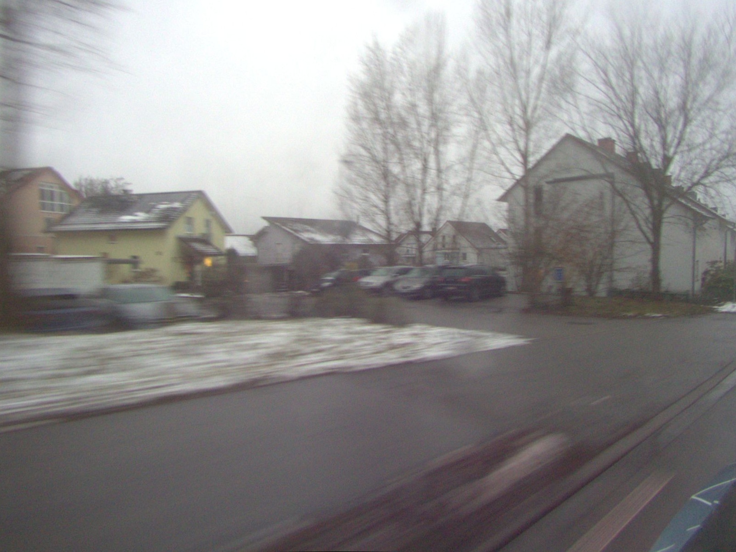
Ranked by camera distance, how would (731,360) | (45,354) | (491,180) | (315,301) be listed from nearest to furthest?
(45,354) < (731,360) < (315,301) < (491,180)

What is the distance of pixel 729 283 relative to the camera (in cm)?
2351

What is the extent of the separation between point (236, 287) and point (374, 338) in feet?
18.7

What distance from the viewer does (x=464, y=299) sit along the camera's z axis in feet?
71.4

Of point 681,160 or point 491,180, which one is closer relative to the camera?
point 681,160

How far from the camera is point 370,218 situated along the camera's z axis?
3095 centimetres

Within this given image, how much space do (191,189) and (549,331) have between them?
34230mm

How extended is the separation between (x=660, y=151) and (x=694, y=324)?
9.16 metres

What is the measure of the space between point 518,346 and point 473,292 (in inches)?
494

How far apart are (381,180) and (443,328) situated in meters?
23.0

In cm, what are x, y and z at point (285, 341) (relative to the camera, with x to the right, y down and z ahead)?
(-140, 107, 769)

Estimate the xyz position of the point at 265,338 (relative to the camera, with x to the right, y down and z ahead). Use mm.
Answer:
(-1761, 1035, 7755)

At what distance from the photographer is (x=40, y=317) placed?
815 centimetres

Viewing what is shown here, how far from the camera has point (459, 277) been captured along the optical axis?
21255mm

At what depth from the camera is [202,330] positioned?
7621mm

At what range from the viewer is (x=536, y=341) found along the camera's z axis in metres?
9.44

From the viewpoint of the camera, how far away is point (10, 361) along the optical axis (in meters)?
5.17

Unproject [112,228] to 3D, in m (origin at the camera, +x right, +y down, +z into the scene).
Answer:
(-19.80, -3.54, 34.28)

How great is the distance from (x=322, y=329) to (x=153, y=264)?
29.8 meters

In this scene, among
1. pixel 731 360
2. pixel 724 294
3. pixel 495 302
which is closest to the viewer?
pixel 731 360

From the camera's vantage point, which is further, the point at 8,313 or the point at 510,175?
the point at 510,175

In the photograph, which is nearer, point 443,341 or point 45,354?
point 45,354

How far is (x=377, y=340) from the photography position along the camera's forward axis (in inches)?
352
